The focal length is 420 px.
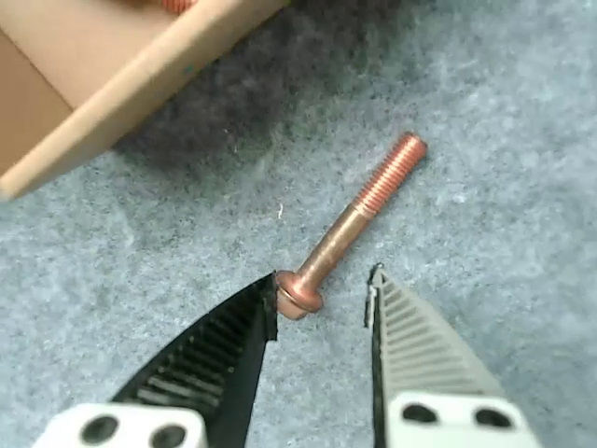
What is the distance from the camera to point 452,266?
15.5cm

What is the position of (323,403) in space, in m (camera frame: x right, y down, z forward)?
(0.011, 0.078, 0.183)

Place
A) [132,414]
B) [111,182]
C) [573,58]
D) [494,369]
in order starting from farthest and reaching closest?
[494,369] > [111,182] > [573,58] > [132,414]

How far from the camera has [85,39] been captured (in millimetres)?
128

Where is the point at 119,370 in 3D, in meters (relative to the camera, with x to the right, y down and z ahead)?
(-0.076, 0.063, 0.181)

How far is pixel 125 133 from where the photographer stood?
0.440ft

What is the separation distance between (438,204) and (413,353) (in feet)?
0.219

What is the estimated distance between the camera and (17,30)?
128mm

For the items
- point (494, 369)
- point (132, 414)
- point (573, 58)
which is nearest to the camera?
point (132, 414)

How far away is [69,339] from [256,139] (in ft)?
0.384

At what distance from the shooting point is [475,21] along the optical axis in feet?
0.403

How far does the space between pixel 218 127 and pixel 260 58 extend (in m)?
0.026

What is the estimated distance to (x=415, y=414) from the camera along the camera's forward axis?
0.250ft

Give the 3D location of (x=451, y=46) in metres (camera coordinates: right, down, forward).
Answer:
(0.045, -0.053, 0.126)

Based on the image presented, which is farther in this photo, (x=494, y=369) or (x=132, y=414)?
(x=494, y=369)

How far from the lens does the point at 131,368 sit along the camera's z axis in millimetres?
180

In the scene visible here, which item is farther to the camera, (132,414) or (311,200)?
(311,200)

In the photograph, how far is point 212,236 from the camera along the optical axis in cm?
15.4

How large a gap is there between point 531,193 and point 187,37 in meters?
0.120

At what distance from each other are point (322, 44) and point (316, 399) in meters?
0.141

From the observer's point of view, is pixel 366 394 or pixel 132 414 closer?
pixel 132 414

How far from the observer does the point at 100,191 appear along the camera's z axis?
149 millimetres
